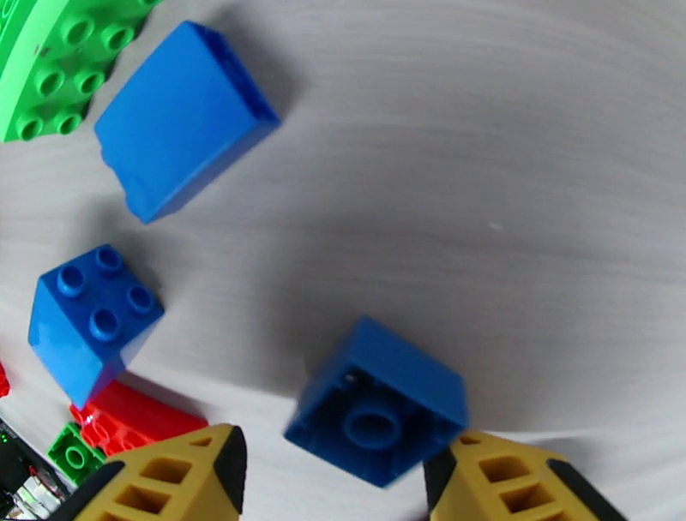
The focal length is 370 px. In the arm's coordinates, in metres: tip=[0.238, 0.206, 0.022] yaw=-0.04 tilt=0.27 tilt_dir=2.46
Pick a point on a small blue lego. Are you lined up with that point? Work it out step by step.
Small blue lego: pixel (191, 110)
Spot straight below the gripper: (356, 419)
Offset right in the picture ≈ -0.028 m
Offset up in the picture ≈ 0.084 m
Picture right, in the arm's axes = (cos(yaw), sin(yaw)) = (cos(-0.04), sin(-0.04)) = (0.999, -0.040)
Picture up, in the arm's axes = (-sin(yaw), cos(yaw)) = (0.040, 0.999)
Move = offset right × picture right + offset up × picture up = -0.028 × (0.999, -0.040) + 0.084 × (0.040, 0.999) = (-0.025, 0.085) m
Goal = tip + move = (0.238, 0.206) + (-0.025, 0.085) = (0.213, 0.291) m
Length of the move = √((-0.025)² + 0.085²) = 0.089 m
Lined up (within 0.02 m)? 0.089 ≥ 0.02, so no
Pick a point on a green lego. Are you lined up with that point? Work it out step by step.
Green lego: pixel (72, 55)
Spot straight below the gripper: (356, 419)
Offset right in the picture ≈ -0.067 m
Offset up in the picture ≈ 0.108 m
Picture right, in the arm's axes = (cos(yaw), sin(yaw)) = (cos(-0.04), sin(-0.04)) = (0.999, -0.040)
Picture up, in the arm's axes = (-sin(yaw), cos(yaw)) = (0.040, 0.999)
Move = offset right × picture right + offset up × picture up = -0.067 × (0.999, -0.040) + 0.108 × (0.040, 0.999) = (-0.063, 0.111) m
Goal = tip + move = (0.238, 0.206) + (-0.063, 0.111) = (0.175, 0.317) m
Length of the move = √((-0.063)² + 0.111²) = 0.128 m
Lined up (within 0.02 m)? 0.128 ≥ 0.02, so no
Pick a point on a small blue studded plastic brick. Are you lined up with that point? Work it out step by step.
Small blue studded plastic brick: pixel (382, 408)
Spot straight below the gripper: (356, 419)
Offset right in the picture ≈ 0.009 m
Offset up in the picture ≈ 0.024 m
Picture right, in the arm's axes = (cos(yaw), sin(yaw)) = (cos(-0.04), sin(-0.04)) = (0.999, -0.040)
Picture up, in the arm's axes = (-sin(yaw), cos(yaw)) = (0.040, 0.999)
Move = offset right × picture right + offset up × picture up = 0.009 × (0.999, -0.040) + 0.024 × (0.040, 0.999) = (0.010, 0.024) m
Goal = tip + move = (0.238, 0.206) + (0.010, 0.024) = (0.248, 0.230) m
Length of the move = √(0.010² + 0.024²) = 0.026 m
Lined up (within 0.02 m)? 0.026 ≥ 0.02, so no
